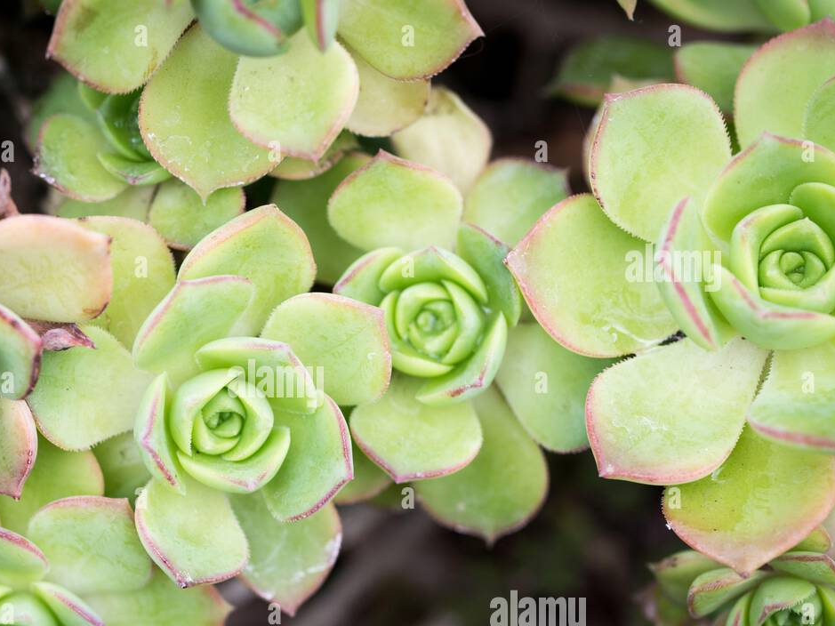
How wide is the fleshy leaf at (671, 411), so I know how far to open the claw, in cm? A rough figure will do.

About 3cm, judging by the image.

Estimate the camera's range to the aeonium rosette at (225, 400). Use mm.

Roughly 293mm from the viewpoint.

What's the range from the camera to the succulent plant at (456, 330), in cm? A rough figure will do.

Maybe 31cm.

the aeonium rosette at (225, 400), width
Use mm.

Close to 75mm.

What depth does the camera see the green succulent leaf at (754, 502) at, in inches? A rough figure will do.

Its depth is about 12in.

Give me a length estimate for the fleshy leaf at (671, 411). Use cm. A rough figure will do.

It measures roughly 4cm.

